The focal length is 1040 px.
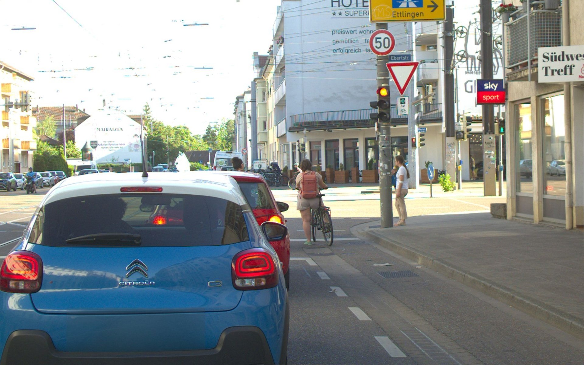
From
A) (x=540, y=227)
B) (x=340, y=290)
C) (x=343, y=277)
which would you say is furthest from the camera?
(x=540, y=227)

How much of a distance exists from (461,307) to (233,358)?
6030 mm

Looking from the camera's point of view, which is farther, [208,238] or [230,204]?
[230,204]

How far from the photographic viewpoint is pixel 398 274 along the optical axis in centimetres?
1463

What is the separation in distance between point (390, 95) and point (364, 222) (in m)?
48.4

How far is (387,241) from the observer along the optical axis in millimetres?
20217

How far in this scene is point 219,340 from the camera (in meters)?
5.54

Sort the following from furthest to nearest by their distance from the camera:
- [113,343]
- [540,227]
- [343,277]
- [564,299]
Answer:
1. [540,227]
2. [343,277]
3. [564,299]
4. [113,343]

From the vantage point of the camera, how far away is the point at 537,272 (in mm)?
12999

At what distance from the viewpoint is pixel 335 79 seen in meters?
74.0

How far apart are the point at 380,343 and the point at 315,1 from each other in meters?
66.1

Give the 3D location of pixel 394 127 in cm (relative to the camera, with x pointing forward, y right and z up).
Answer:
(6923, 691, 336)

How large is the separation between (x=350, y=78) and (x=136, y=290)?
227ft

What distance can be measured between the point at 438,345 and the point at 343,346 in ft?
2.77

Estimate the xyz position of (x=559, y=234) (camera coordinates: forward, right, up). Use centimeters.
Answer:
(1867, 483, -99)

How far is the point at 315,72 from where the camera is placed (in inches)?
2907

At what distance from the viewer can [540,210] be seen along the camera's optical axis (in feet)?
71.6

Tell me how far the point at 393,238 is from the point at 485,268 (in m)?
6.04

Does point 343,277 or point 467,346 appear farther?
point 343,277

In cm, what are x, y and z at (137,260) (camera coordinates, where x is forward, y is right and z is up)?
(561, -82, -44)

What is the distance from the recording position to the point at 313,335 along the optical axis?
30.9 feet

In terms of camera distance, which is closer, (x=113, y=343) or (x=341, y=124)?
(x=113, y=343)

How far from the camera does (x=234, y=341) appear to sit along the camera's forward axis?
552 centimetres
